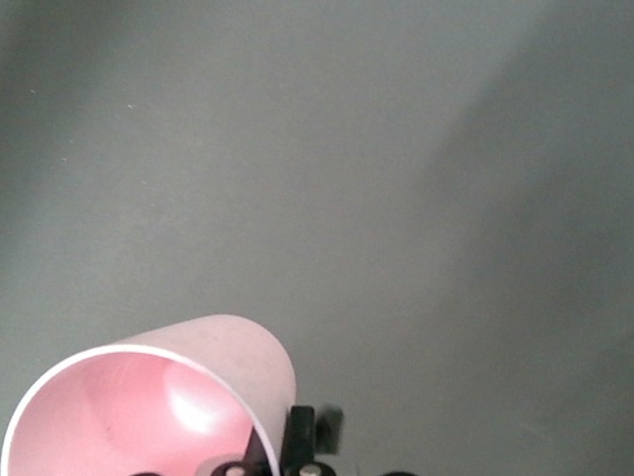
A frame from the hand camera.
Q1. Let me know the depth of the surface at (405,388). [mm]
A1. 606 millimeters.

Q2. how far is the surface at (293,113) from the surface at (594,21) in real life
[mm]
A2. 292 millimeters.

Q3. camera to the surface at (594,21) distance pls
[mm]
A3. 474 millimeters.

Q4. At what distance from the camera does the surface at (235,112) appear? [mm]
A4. 524 millimeters.

